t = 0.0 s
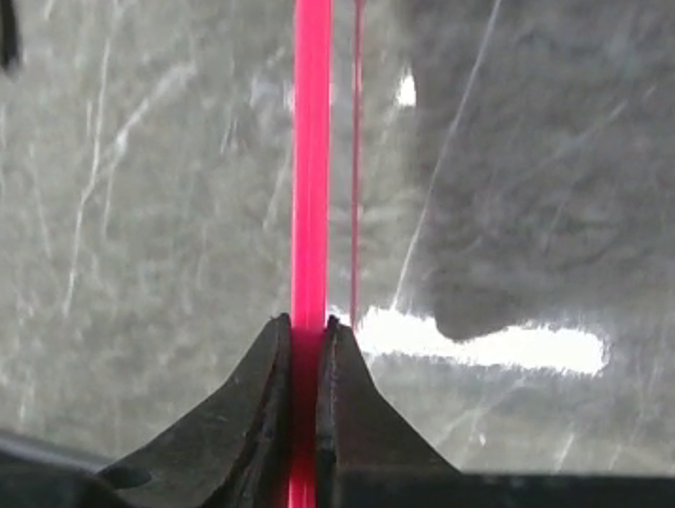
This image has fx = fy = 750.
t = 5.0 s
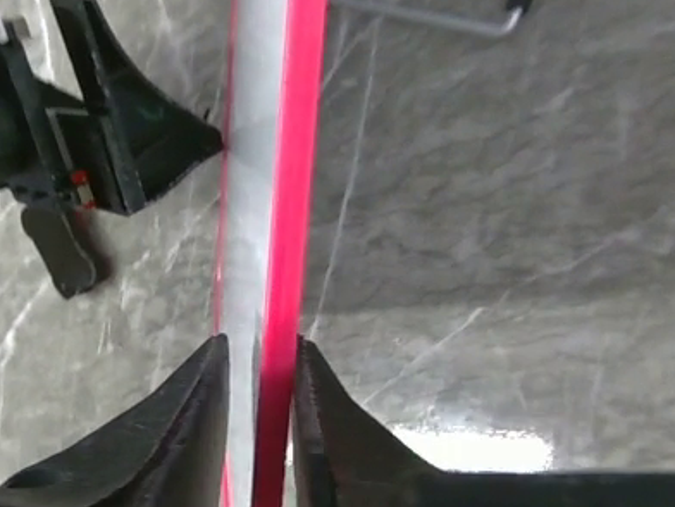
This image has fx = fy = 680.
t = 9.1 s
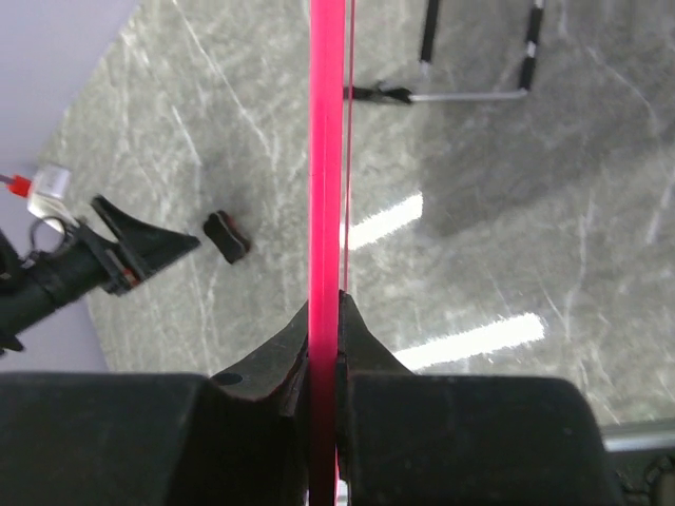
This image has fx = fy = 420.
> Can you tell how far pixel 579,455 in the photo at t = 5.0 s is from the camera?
Approx. 30.9 centimeters.
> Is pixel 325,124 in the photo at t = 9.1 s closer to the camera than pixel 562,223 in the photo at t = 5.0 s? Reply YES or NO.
YES.
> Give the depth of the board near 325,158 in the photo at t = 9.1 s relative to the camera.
Approx. 7.9 centimeters.
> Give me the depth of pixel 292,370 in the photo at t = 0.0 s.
Approx. 11.8 centimeters.
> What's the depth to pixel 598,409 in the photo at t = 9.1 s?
Approx. 35.5 centimeters.
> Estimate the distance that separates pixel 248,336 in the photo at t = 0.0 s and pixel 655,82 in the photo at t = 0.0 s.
Approx. 30.8 centimeters.
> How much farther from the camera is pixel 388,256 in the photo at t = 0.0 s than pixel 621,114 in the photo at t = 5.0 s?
16.1 centimeters.
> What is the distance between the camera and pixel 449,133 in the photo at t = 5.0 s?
Approx. 33.3 centimeters.
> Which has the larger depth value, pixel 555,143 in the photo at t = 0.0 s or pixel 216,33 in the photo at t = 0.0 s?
Pixel 216,33 in the photo at t = 0.0 s.
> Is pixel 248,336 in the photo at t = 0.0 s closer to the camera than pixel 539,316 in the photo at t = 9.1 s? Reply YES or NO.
NO.
